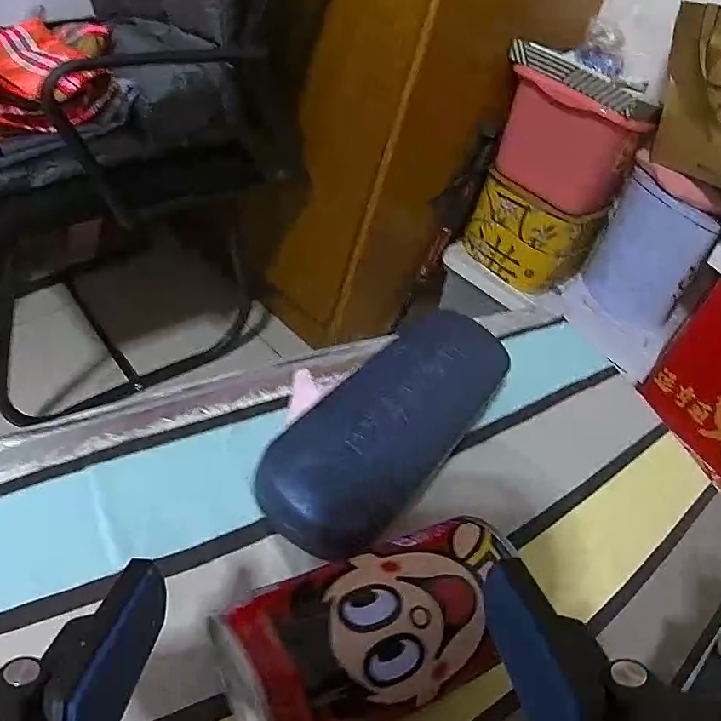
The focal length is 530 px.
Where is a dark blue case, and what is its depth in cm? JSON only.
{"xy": [332, 481], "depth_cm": 17.6}
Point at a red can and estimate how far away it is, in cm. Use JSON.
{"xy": [332, 654], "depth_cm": 11.5}
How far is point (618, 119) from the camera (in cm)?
57.4
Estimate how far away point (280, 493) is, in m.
0.173
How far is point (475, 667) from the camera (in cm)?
13.2
